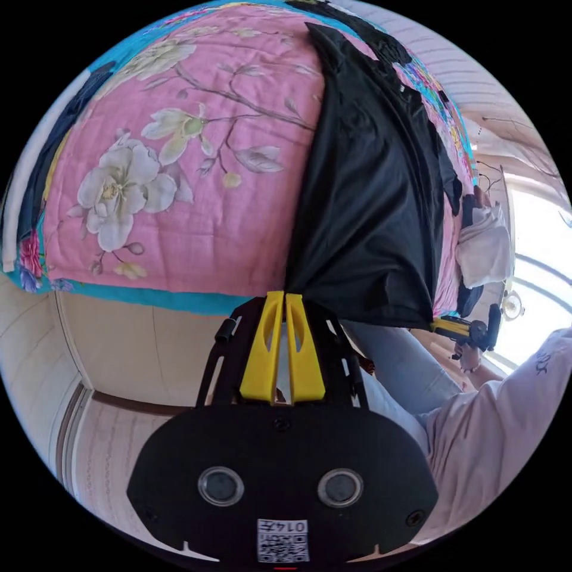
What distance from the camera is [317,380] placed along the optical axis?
65 mm

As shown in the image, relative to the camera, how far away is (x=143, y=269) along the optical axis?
0.552 feet

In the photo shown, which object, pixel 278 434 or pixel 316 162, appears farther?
pixel 316 162

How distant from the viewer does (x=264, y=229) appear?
8.21 inches

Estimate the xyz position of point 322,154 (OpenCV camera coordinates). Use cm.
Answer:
(5.0, -19.5, 18.7)

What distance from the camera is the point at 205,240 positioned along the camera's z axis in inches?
7.24

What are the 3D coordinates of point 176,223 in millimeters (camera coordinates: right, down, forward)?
(-129, -79, 159)

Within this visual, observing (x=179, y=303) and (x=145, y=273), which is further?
(x=179, y=303)

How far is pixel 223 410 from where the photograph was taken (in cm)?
4.8

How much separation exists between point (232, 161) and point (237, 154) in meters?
0.01

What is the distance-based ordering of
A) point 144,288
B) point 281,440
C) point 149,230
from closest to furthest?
point 281,440 → point 149,230 → point 144,288

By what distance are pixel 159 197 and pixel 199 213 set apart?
5.3 centimetres

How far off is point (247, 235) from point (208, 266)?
65 millimetres

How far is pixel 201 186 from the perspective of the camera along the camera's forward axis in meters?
0.15

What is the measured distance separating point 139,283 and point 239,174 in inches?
7.75

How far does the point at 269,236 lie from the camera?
0.21 meters

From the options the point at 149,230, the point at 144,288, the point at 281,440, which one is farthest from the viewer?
the point at 144,288

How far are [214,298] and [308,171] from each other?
23.0 cm

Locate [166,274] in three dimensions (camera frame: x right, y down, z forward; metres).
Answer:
(-0.159, -0.022, 0.186)

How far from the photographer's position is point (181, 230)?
0.17m

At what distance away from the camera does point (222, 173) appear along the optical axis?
16.0 centimetres

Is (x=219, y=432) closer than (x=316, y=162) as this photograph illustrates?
Yes

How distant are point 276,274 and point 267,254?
0.03 m
